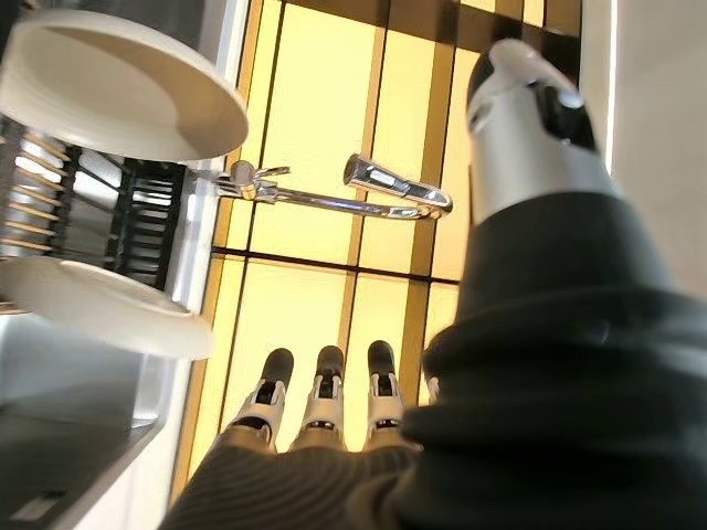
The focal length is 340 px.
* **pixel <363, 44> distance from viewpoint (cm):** 76.1
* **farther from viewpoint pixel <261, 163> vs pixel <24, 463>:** pixel <261, 163>
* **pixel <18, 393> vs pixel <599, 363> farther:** pixel <18, 393>
